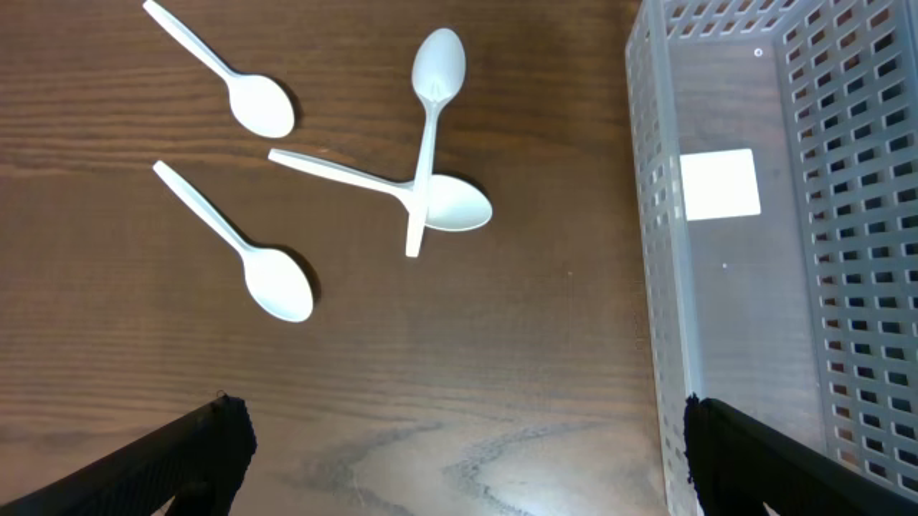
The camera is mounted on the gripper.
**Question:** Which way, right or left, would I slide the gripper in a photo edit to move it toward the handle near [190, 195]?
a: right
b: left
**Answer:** b

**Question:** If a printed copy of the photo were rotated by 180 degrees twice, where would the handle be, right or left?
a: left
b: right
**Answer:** a

